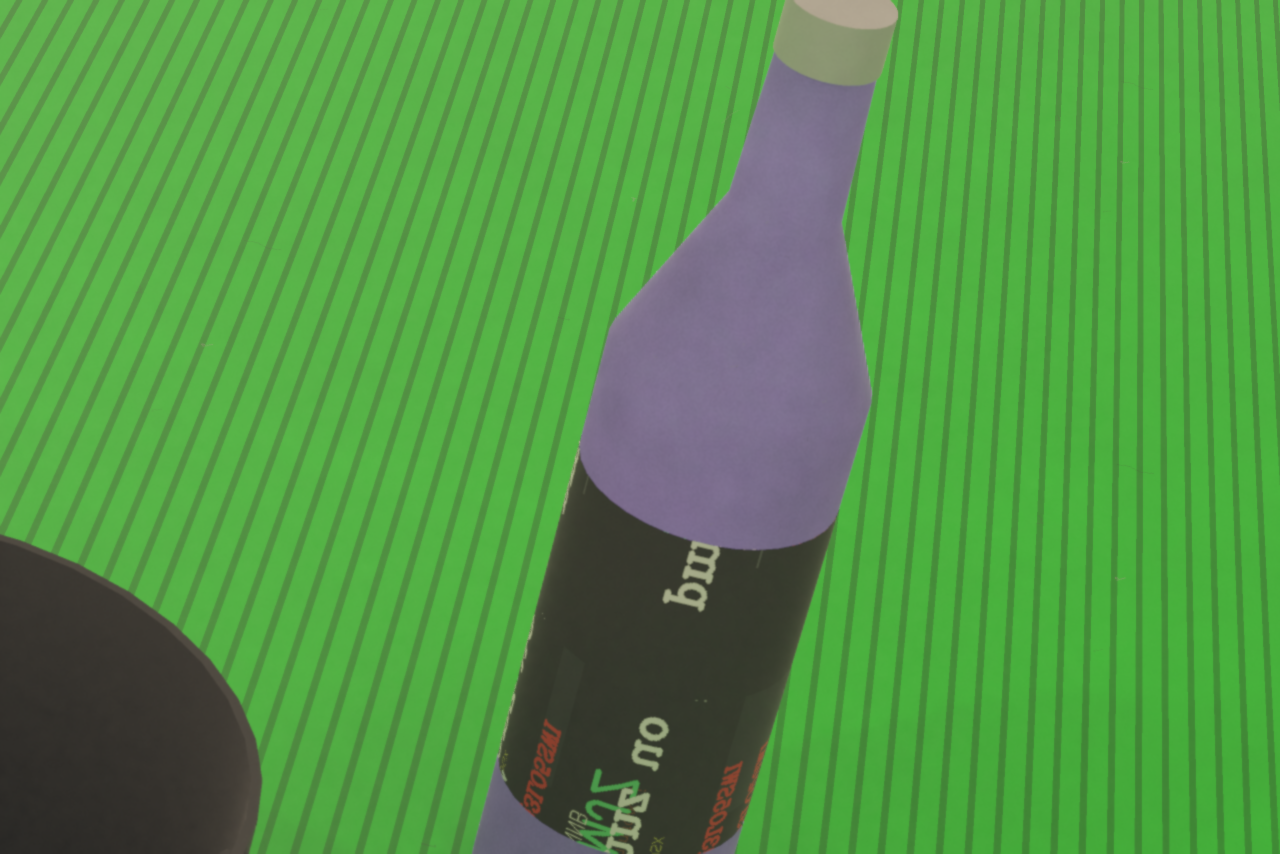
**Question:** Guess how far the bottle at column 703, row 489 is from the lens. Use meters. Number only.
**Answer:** 1.13

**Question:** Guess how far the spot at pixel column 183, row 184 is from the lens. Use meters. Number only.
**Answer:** 1.55

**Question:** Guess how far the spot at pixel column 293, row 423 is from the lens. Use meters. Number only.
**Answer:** 1.43

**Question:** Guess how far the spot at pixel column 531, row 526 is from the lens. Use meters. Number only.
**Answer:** 1.41

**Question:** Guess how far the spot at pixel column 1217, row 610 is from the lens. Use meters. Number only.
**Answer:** 1.46

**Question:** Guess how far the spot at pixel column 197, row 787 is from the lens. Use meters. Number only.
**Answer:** 1.11

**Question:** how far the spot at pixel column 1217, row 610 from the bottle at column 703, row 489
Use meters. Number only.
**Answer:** 0.39

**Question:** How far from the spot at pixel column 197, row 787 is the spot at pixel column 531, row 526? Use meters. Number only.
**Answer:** 0.32

